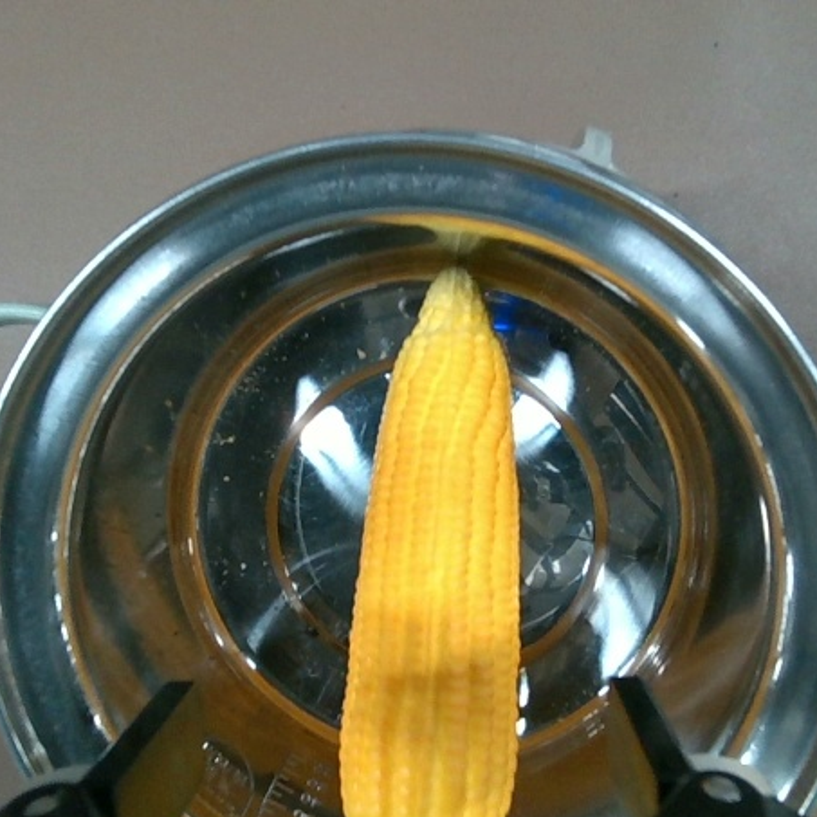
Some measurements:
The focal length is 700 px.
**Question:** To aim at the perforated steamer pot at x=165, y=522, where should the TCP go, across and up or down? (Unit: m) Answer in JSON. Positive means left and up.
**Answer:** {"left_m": 0.086, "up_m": 0.022}

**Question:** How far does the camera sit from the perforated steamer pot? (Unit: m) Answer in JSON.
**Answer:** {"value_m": 0.233}

